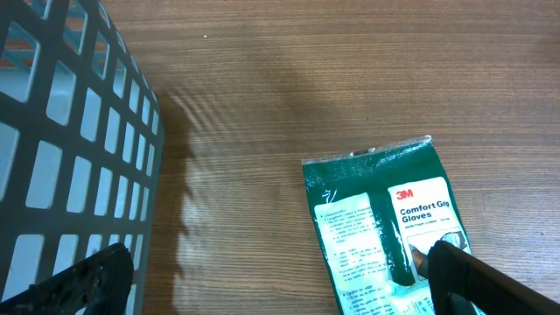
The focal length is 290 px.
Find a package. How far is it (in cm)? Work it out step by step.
Pixel: (383, 206)
Edge pixels: (320, 246), (459, 219)
Apparent span = sqrt((459 - 320)^2 + (246 - 219)^2) = 142 px
Physical span: about 12.9 cm
Distance = focal length * physical span / apparent span = 290 * 12.9 / 142 = 26.3 cm
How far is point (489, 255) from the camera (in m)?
0.262
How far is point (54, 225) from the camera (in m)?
0.126
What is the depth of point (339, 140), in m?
0.292
